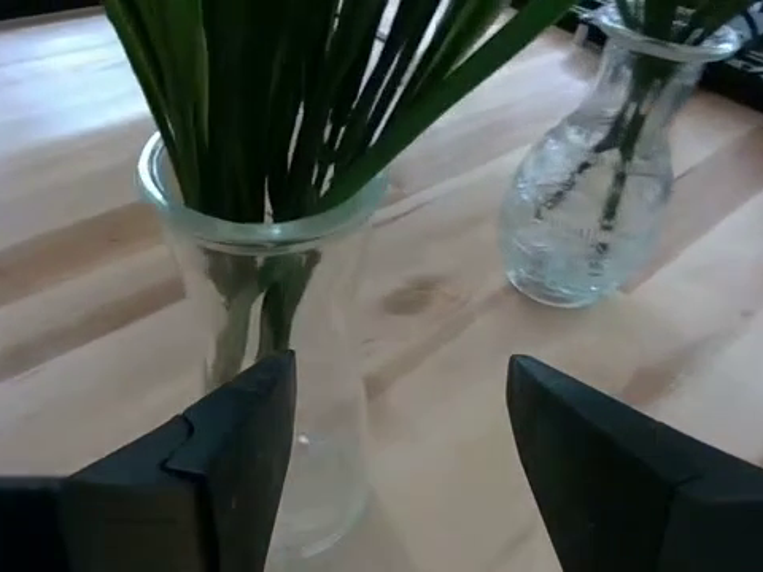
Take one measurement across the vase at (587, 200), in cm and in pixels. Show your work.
Real span ≈ 12.9 cm
Endpoints: (545, 302), (655, 40)
Span in the image = √((655 - 545)² + (302 - 40)²) = 284 px
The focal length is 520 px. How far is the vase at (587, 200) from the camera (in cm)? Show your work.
Depth = focal length · real span / span in the image = 520 · 12.9 / 284 = 23.6 cm
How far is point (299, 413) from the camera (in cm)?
21.9
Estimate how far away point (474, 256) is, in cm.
29.6
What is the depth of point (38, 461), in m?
0.197
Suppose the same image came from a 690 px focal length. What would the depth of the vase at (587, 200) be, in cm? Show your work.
Depth = focal length · real span / span in the image = 690 · 12.9 / 284 = 31.3 cm
